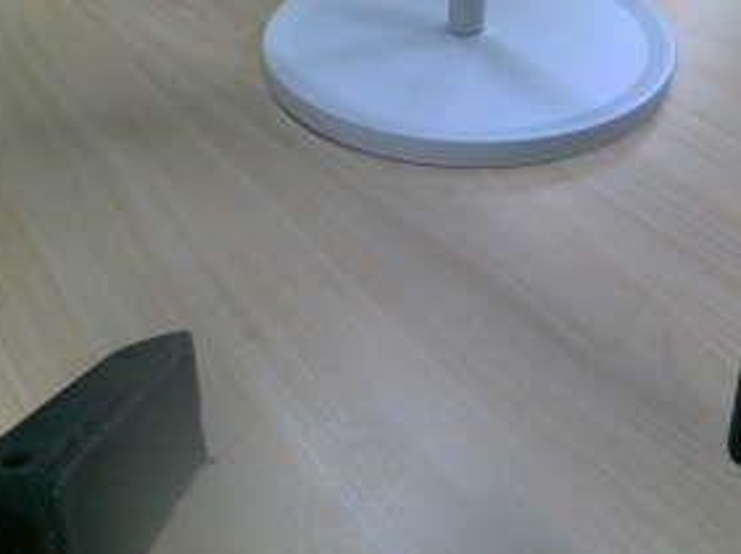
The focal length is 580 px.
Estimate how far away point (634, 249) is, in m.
0.206
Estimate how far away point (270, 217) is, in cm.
22.0
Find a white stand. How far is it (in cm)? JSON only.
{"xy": [512, 85], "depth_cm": 25.9}
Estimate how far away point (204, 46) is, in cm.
31.2
